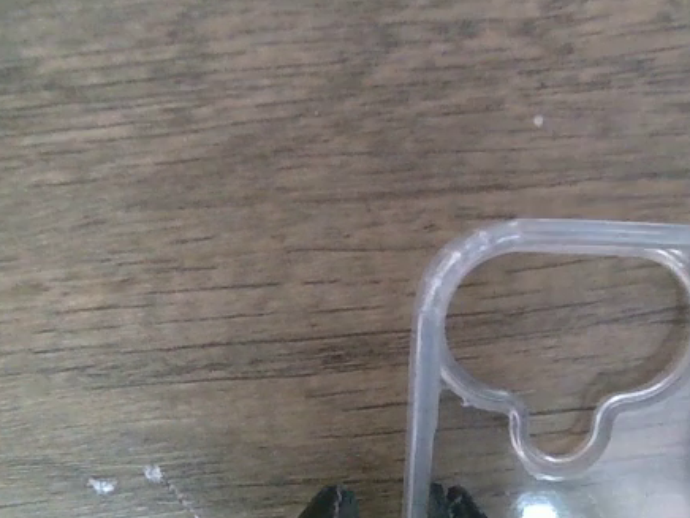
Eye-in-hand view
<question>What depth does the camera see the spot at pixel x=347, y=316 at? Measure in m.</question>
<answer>roughly 0.096 m</answer>
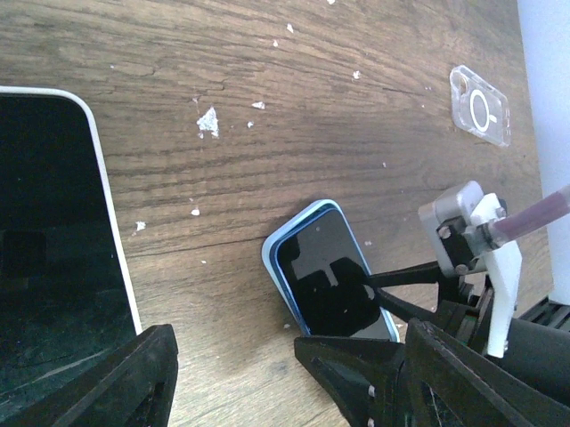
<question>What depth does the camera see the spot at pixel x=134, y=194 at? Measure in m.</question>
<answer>roughly 0.189 m</answer>
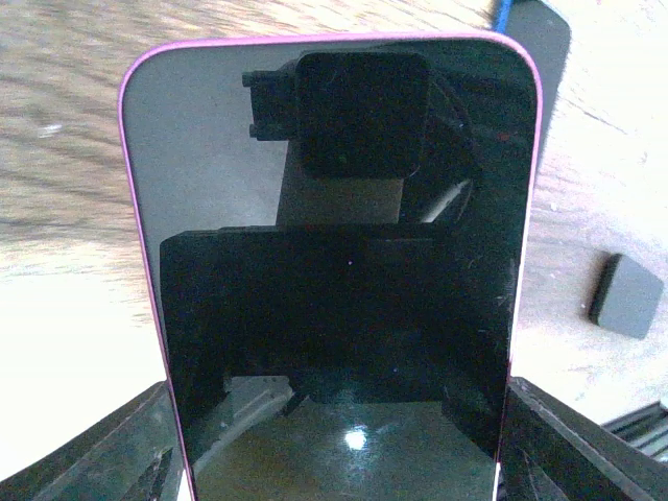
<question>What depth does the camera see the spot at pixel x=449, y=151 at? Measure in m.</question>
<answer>roughly 0.070 m</answer>
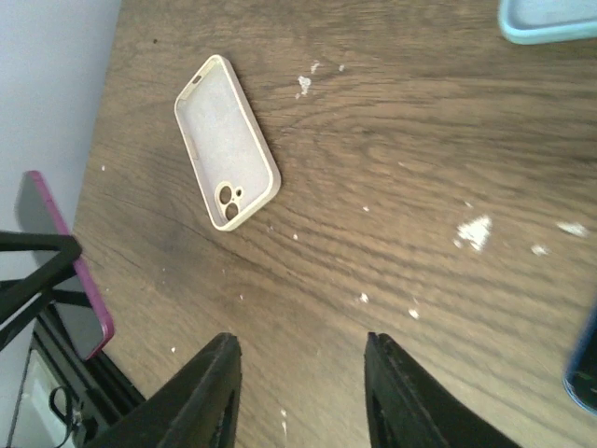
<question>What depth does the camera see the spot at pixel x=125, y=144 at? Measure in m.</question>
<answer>roughly 0.438 m</answer>
